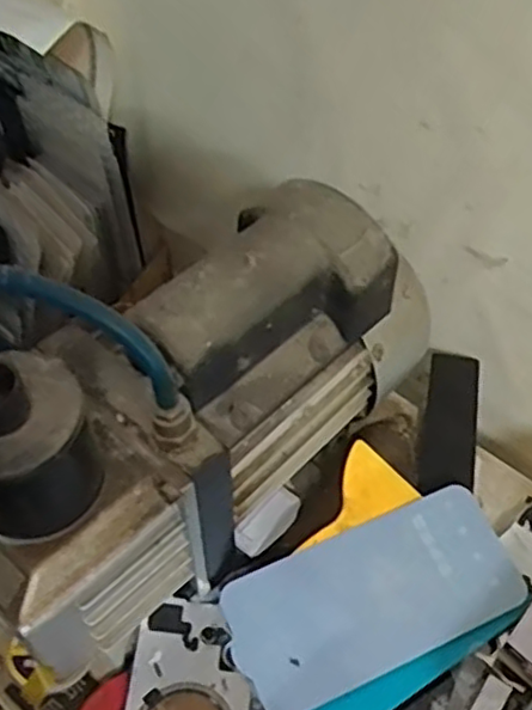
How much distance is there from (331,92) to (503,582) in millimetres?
329

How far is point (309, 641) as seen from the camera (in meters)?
0.391

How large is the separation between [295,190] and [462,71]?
5.15 inches

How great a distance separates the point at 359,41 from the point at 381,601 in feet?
1.096

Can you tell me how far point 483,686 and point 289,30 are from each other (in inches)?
16.55

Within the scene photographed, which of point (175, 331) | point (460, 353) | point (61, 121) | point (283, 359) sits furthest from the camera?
point (61, 121)

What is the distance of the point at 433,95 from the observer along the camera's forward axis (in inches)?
18.14

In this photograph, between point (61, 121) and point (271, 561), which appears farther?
point (61, 121)

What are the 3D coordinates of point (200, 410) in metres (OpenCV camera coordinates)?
(-0.030, 0.026, 0.348)

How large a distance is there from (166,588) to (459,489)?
0.187 m

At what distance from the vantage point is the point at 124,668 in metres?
0.406

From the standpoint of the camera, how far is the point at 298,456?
1.291 feet

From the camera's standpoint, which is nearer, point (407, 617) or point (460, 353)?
point (407, 617)

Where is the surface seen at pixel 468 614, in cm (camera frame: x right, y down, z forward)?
(11.1, 14.3, 40.1)

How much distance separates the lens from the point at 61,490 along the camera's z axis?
0.329 m

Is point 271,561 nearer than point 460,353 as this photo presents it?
Yes

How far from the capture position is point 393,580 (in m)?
0.411

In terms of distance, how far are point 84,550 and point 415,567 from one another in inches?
7.75

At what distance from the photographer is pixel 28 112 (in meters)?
0.742

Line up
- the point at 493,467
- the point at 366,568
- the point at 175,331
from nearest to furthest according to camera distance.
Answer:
the point at 175,331, the point at 366,568, the point at 493,467

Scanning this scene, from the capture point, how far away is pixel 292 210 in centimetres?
37.7

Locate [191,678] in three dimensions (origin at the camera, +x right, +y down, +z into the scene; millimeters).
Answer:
(-40, 174, 394)

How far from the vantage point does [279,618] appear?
39.8 cm
